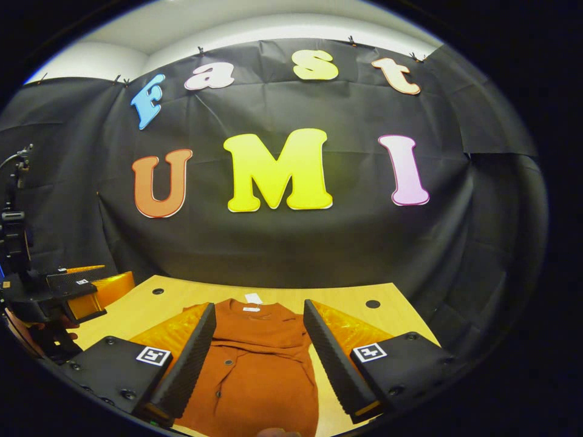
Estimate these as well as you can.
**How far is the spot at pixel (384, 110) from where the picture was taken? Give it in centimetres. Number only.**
62.4

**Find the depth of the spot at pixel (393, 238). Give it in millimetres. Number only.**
662

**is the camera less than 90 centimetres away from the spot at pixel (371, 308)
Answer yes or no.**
Yes

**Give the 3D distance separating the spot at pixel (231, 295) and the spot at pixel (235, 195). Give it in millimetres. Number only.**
420

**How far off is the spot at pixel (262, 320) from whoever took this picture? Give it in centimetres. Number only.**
50.6

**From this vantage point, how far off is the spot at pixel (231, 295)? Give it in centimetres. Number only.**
65.1

